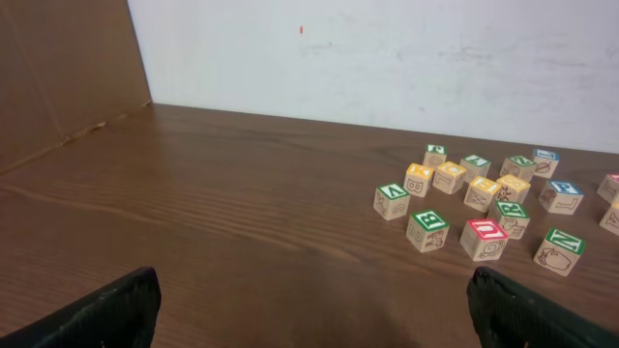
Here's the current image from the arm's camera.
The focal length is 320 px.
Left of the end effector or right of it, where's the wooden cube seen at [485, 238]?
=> Right.
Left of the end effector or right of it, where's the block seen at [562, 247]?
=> Right.
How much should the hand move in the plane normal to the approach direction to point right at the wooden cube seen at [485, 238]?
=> 171 mm right / 119 mm down.
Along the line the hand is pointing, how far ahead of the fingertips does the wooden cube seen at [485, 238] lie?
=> ~178 mm.
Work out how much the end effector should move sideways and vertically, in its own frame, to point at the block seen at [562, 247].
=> 240 mm right / 122 mm down.
